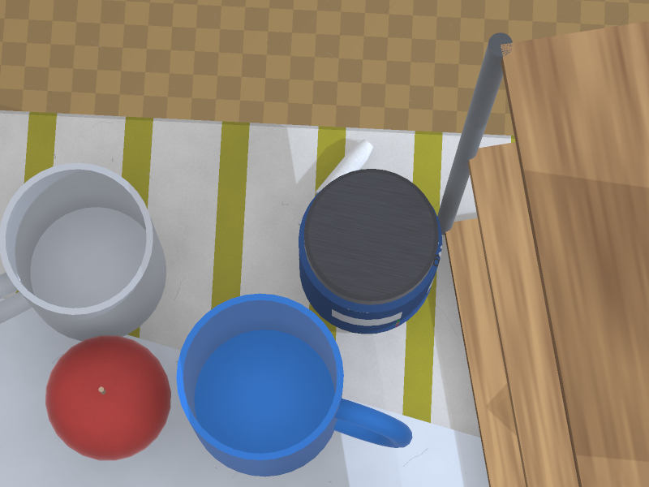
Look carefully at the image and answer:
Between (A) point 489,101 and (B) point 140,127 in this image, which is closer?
(A) point 489,101

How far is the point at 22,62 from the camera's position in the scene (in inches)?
83.77

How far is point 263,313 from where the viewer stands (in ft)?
3.55

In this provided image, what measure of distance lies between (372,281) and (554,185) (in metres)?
0.26

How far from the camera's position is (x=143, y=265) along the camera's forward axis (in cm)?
104.8

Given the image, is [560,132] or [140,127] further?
[140,127]

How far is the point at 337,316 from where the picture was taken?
43.23 inches

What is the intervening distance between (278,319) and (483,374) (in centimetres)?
11.0

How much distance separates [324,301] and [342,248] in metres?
0.04

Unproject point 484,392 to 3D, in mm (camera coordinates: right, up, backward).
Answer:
(79, -73, -1128)

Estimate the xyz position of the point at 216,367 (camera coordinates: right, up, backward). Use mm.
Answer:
(-54, -61, -1134)

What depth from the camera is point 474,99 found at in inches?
34.33

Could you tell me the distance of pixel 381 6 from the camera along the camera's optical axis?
2139 millimetres

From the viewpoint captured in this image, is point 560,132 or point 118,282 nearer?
point 560,132

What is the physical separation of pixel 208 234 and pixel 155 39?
3.295 feet

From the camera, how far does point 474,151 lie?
3.138ft

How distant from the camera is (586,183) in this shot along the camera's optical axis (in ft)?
2.60

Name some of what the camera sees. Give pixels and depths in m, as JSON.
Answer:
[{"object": "jar", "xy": [368, 251], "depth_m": 1.046}]
